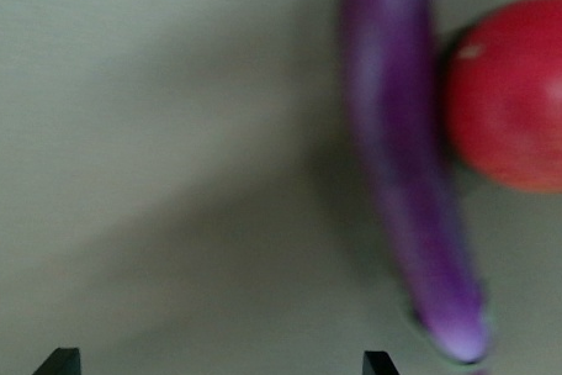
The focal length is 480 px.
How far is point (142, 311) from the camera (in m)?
0.26
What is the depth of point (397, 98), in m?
0.20
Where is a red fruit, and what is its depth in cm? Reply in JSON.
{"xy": [544, 90], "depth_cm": 17.7}
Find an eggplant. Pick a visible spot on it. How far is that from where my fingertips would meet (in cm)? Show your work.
Where the fingertips would meet: at (224, 360), depth: about 16.4 cm
Eggplant: at (388, 49), depth: about 19.3 cm
Ahead = object depth - fingertip depth = 19.3 - 16.4 = 2.9 cm
Right of the fingertips: about 6.5 cm
Down from the fingertips: about -11.5 cm
Total distance = sqrt(ahead^2 + right^2 + down^2) = sqrt(2.9^2 + 6.5^2 + (-11.5)^2) = 13.5 cm
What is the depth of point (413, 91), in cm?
20.0
